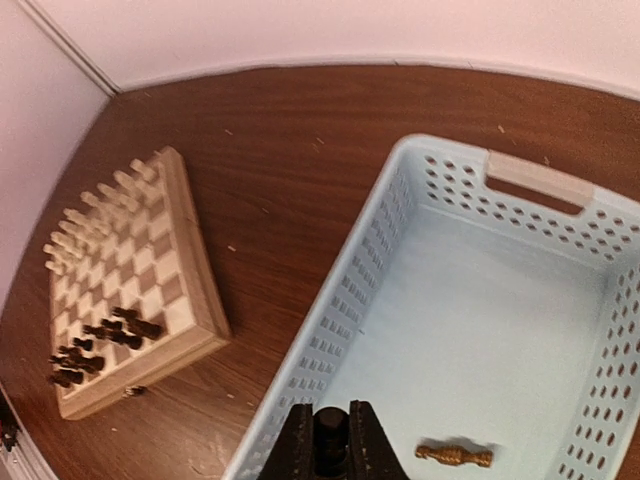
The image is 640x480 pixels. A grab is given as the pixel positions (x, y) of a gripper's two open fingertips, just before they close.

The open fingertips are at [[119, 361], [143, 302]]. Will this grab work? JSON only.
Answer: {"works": true}

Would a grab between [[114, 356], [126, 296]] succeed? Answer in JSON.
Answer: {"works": true}

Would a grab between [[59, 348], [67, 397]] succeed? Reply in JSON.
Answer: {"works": true}

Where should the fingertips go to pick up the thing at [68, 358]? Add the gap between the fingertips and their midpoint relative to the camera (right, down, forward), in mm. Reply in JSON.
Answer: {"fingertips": [[70, 341], [71, 391]], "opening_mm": 66, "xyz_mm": [-319, 162, 322]}

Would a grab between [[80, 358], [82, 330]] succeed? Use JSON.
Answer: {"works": true}

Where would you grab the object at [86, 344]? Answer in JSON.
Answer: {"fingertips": [[81, 361], [86, 328]]}

